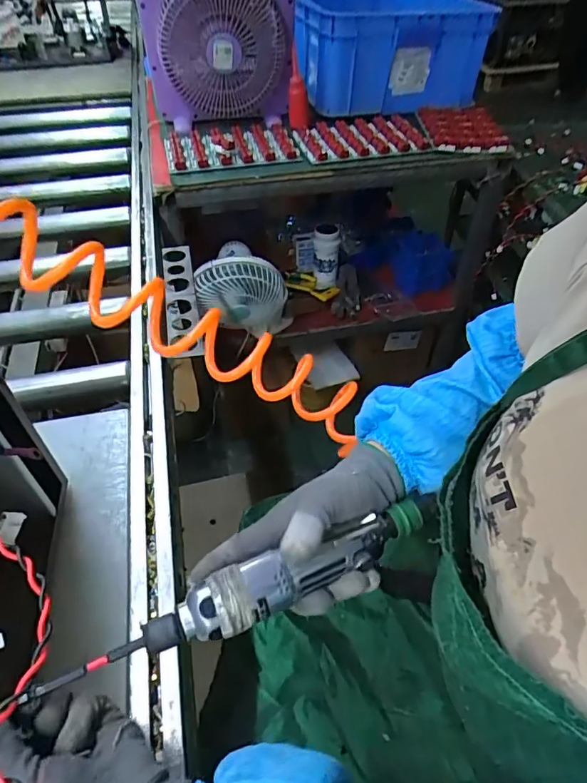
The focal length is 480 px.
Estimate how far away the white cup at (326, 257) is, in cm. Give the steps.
Edges: (326, 224), (326, 289)
Physical size ≈ 17.9 cm
Size in the image = 289 - 224 = 65 px
Distance = focal length × physical size / size in the image = 480 × 17.9 / 65 = 132.2 cm
